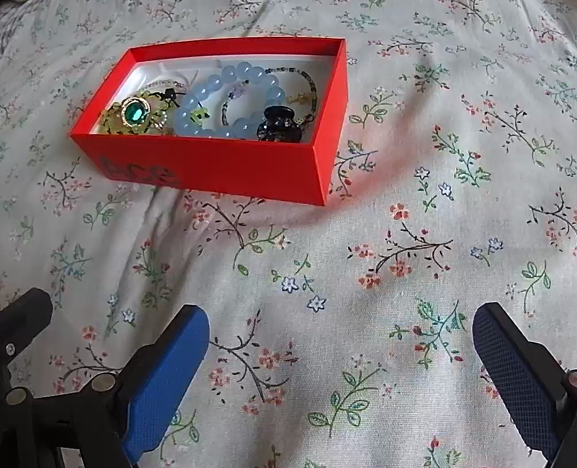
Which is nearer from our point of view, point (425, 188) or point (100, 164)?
point (425, 188)

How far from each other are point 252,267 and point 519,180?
183 millimetres

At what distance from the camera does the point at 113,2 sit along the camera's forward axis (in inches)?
15.77

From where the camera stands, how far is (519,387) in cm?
7.2

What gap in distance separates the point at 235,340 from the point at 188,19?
0.383m

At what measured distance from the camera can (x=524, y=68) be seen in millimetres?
245

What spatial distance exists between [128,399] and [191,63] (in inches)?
9.26

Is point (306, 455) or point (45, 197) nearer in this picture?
point (306, 455)

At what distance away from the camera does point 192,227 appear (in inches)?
8.55

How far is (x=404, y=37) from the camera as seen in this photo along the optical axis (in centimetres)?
29.0

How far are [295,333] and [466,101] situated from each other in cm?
20.9

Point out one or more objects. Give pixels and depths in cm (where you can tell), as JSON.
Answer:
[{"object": "white floral quilt", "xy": [455, 237], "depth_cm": 19.3}, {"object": "thin dark bead chain", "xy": [302, 81]}, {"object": "pale blue bead bracelet", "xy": [224, 98]}]

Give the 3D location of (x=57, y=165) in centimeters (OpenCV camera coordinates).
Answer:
(-20.8, -5.5, 26.4)

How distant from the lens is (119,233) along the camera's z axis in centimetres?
23.2

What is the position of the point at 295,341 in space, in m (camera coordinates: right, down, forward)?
(0.003, 0.055, 0.178)

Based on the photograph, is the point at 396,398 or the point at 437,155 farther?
the point at 437,155

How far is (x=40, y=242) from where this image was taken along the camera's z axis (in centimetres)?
23.7

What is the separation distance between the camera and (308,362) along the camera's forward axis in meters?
0.169
